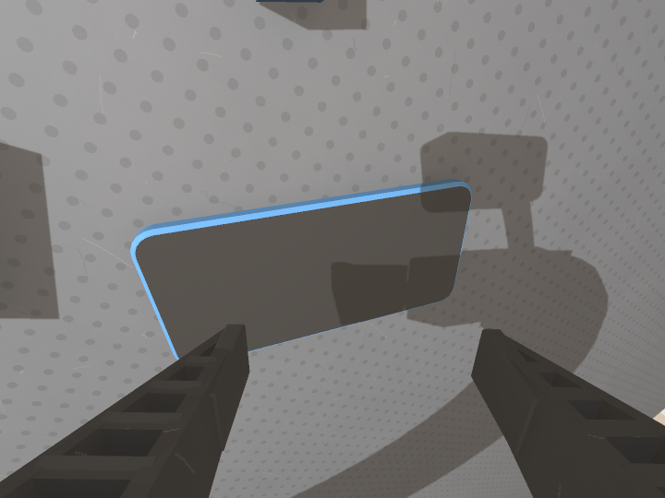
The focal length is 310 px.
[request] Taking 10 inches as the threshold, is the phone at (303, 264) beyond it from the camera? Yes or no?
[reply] No.
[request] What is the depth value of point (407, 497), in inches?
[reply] That's 14 inches.
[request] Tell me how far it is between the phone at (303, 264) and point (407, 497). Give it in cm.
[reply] approx 35 centimeters
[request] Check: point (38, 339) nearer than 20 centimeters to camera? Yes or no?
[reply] Yes.
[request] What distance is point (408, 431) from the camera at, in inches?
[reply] That's 11 inches.
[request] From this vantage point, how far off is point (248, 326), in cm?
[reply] Point (248, 326) sits about 16 centimeters away.
